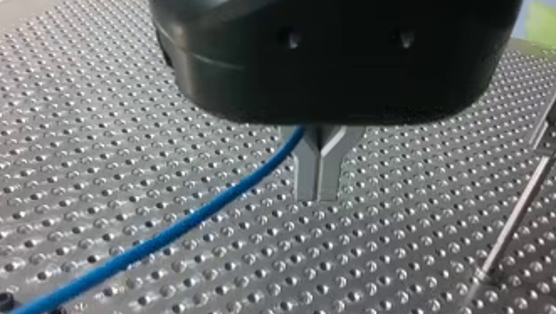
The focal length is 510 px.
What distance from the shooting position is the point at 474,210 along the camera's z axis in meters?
0.412

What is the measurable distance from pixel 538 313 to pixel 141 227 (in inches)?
10.42

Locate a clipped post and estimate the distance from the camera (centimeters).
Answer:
(545, 163), 29.9 centimeters

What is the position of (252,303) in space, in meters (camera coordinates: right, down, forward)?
(-0.015, 0.087, 0.301)

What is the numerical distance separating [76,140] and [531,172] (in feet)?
1.326

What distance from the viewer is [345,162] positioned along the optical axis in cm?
44.3

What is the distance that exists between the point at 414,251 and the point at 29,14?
503 mm

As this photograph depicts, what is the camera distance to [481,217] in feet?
1.334

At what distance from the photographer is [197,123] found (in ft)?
1.493

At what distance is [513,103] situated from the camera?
0.602 m

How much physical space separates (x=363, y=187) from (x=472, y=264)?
10.2cm

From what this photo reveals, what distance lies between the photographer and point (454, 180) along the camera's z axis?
44.8cm

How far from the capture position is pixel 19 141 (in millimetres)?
393

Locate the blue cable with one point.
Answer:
(153, 242)

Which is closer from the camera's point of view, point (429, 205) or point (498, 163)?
point (429, 205)

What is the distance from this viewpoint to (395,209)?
1.305ft

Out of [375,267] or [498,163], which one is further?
[498,163]

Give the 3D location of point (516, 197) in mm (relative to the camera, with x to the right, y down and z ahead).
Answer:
(204, 35, 437)

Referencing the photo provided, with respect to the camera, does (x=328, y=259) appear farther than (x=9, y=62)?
No
